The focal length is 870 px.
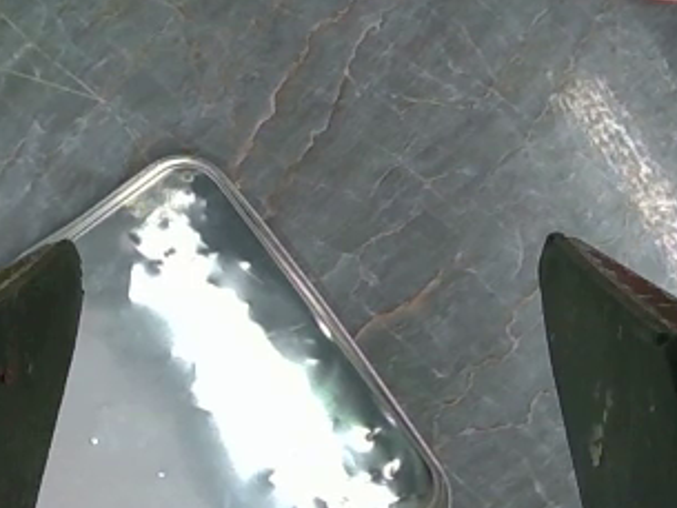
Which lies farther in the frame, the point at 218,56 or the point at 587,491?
the point at 218,56

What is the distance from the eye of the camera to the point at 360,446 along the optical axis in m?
0.361

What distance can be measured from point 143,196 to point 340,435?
125 mm

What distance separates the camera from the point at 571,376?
0.133 meters

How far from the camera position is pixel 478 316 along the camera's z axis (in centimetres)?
35.8

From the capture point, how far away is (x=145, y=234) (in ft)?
1.154

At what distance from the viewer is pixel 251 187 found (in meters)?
0.352

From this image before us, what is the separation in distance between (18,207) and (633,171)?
25.0 centimetres

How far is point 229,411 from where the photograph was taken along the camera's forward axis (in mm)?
359

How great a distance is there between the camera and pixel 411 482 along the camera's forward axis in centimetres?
36.3

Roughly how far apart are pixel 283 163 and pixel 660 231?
0.155 metres

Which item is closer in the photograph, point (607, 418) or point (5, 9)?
point (607, 418)

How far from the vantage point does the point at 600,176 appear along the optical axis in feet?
1.153

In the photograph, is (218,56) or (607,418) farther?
(218,56)

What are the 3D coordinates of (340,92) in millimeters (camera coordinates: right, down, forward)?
(1, -66, 347)

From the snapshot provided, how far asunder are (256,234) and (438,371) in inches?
3.62

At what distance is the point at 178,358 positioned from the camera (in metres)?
0.357

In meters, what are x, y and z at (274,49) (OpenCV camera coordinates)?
(-0.026, -0.083, 0.346)

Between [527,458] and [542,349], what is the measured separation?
0.044 metres

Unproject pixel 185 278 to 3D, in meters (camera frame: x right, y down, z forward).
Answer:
(-0.062, 0.009, 0.354)

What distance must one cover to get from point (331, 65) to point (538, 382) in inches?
6.01
